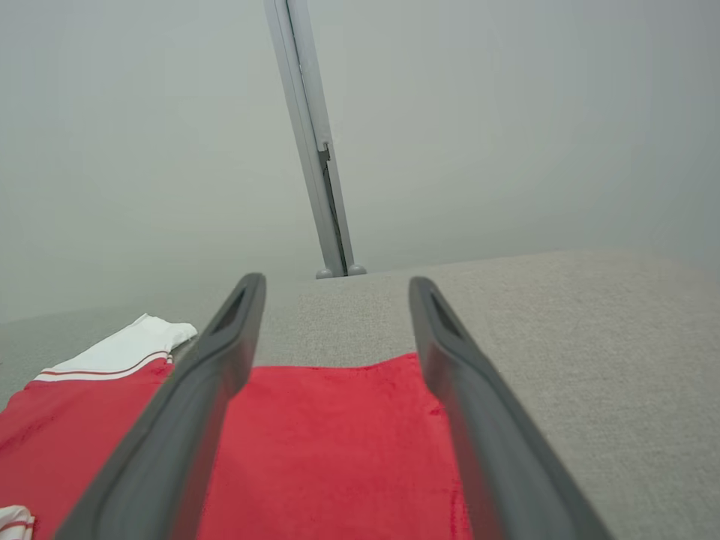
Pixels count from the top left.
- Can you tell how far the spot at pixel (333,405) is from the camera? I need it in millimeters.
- Roughly 268 mm.
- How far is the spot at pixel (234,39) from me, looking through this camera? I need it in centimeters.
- Roughly 60.2 cm.
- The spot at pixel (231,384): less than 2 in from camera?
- No.
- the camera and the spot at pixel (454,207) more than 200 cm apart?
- No.
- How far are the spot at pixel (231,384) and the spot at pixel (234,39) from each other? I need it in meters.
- Roughly 0.696 m.
